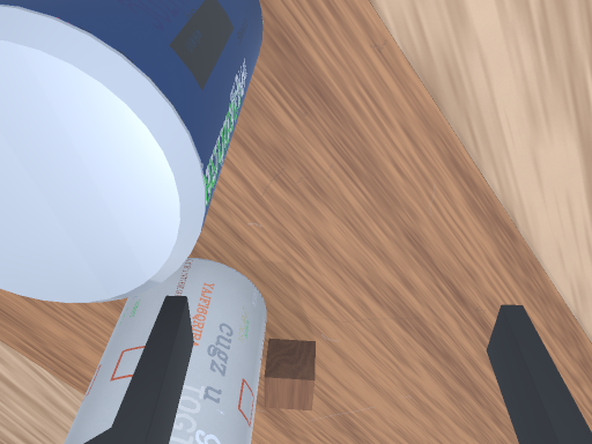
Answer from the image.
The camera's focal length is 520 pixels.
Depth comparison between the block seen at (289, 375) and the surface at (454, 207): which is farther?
the block seen at (289, 375)
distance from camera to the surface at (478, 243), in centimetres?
around 25.3 cm
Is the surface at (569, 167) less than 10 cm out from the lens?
nope
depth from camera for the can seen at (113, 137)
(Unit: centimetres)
around 9.1 cm
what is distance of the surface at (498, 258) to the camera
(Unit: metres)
around 0.257 m
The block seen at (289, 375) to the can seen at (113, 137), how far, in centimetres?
around 21.4 cm
